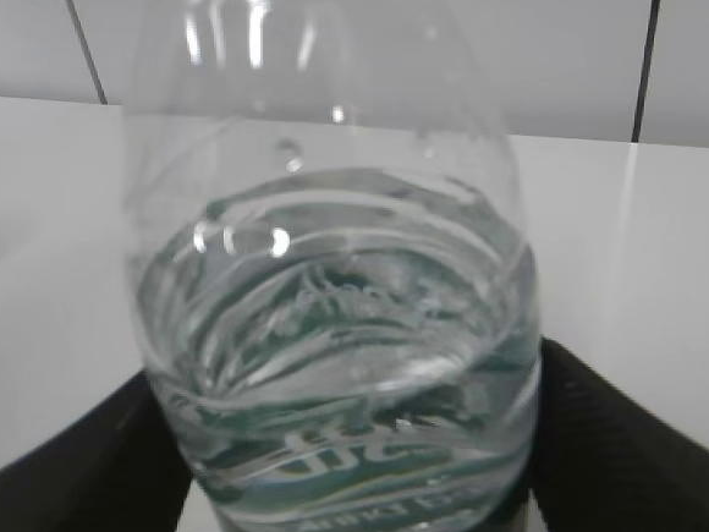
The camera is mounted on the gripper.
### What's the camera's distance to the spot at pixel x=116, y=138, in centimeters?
42.6 centimeters

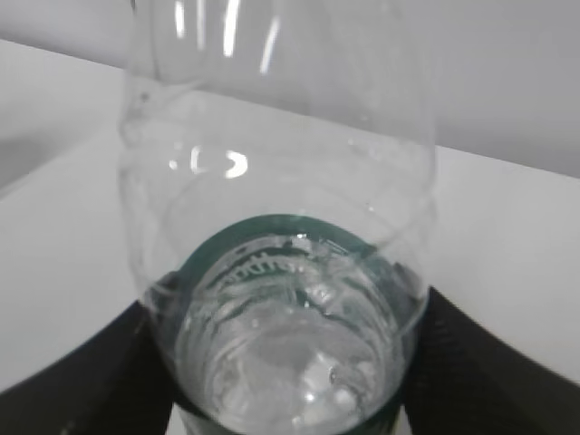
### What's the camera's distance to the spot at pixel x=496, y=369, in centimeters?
7.3 centimeters

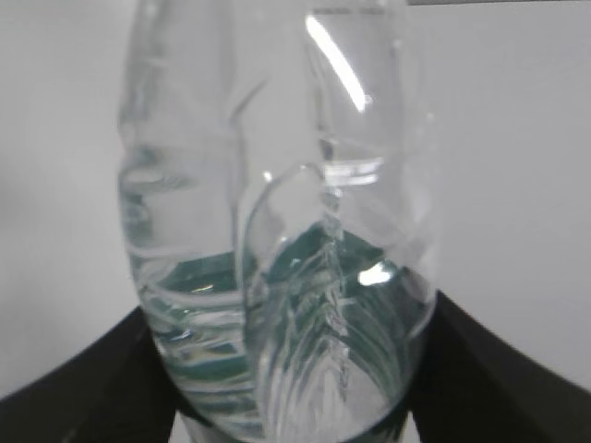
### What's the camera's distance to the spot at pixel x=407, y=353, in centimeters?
11.0 centimeters

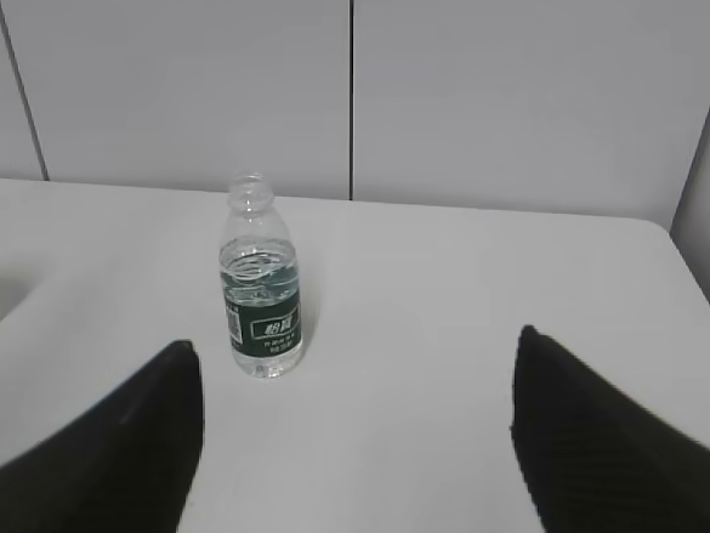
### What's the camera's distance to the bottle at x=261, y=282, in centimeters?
45.3 centimeters

